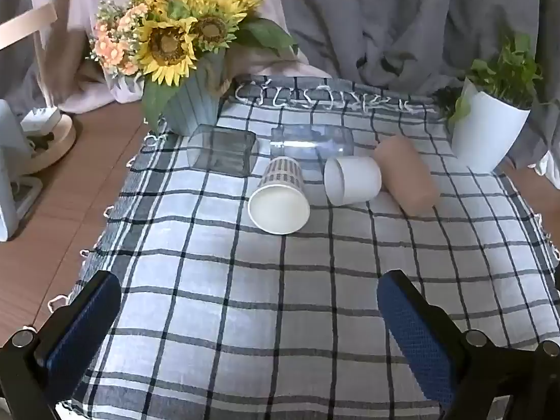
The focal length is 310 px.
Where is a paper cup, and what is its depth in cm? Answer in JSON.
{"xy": [278, 204], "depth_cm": 36.9}
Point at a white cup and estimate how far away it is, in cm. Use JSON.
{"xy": [352, 179], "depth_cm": 38.8}
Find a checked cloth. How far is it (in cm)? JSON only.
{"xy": [251, 342], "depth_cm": 29.2}
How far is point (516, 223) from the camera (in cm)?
37.9
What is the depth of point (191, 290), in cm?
33.8
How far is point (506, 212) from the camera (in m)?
0.397
